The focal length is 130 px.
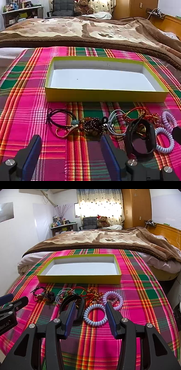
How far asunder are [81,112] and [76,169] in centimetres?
10.7

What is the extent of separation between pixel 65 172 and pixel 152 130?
15.2 cm

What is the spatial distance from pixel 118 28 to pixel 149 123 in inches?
56.85

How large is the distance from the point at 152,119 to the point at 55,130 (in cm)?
18.4

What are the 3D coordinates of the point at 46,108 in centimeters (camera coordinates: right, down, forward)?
(-8.1, 3.2, 22.8)

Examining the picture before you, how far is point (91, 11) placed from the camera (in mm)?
2189

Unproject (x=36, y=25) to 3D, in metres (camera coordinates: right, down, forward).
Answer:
(-0.502, -0.662, 1.076)

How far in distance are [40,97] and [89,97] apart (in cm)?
10.1

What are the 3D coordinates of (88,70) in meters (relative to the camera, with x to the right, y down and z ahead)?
(-0.005, -0.056, 0.353)

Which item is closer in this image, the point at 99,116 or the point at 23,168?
the point at 23,168

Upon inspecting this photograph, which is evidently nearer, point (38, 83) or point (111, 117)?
point (111, 117)

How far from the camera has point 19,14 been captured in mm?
1935

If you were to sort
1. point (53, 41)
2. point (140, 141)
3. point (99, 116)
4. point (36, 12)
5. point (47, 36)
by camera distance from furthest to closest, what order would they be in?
point (36, 12) > point (47, 36) > point (53, 41) > point (99, 116) > point (140, 141)

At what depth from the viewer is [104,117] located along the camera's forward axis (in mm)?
209

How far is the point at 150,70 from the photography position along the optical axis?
1.142 ft

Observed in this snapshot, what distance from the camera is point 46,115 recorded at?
0.688 ft

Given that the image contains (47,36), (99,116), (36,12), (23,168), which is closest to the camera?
(23,168)

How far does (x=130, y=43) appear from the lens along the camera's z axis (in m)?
0.82

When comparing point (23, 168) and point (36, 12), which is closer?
point (23, 168)

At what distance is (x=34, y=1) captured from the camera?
2.02 metres

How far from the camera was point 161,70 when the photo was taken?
17.29 inches

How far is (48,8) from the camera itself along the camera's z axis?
7.165 ft

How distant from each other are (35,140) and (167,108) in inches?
11.63
